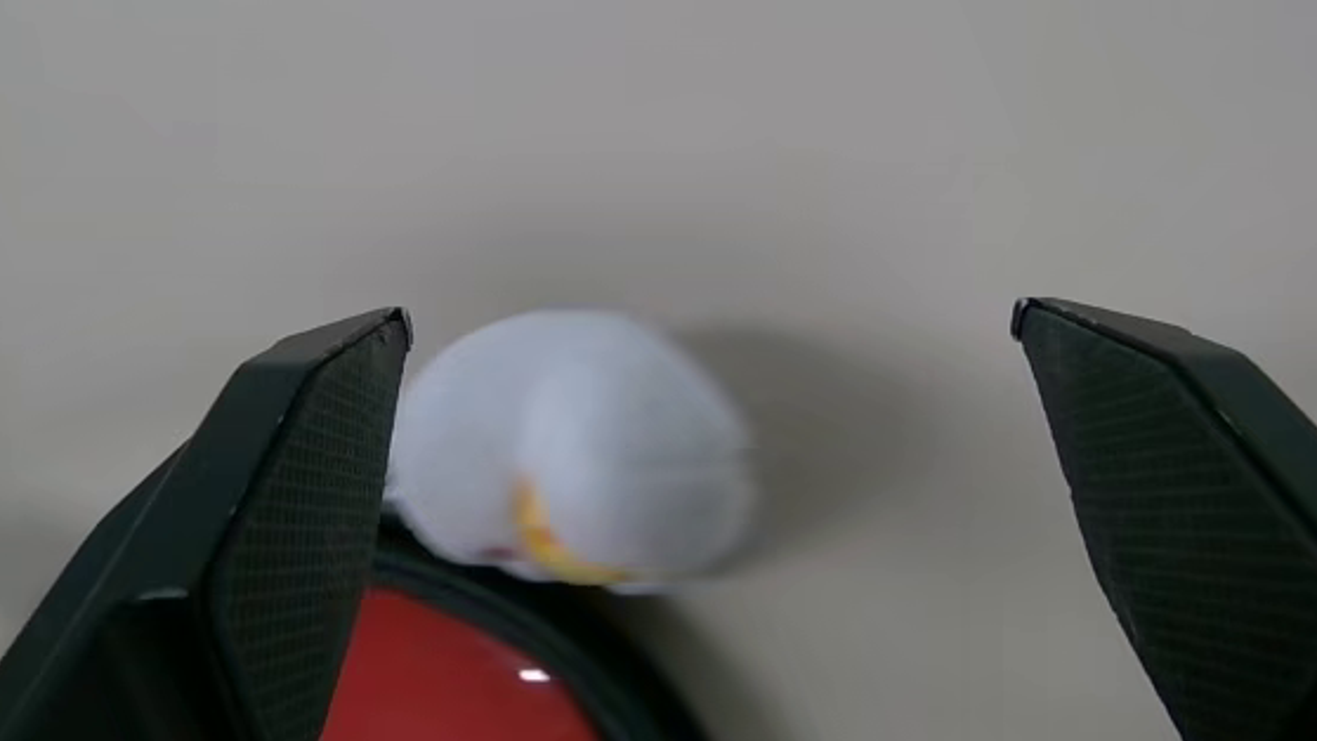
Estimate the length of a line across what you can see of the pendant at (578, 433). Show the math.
True size ≈ 5.1 cm
Endpoints: (561, 581), (594, 309)
Size in the image = √((594 - 561)² + (581 - 309)²) = 274 px
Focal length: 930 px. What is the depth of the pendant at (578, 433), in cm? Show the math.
Depth = focal length × true size / size in the image = 930 × 5.1 / 274 = 17.3 cm
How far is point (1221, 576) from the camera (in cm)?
7.0
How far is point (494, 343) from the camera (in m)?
0.18
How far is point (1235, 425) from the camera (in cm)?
7.1
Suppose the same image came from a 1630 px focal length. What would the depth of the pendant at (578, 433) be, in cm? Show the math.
Depth = focal length × true size / size in the image = 1630 × 5.1 / 274 = 30.3 cm
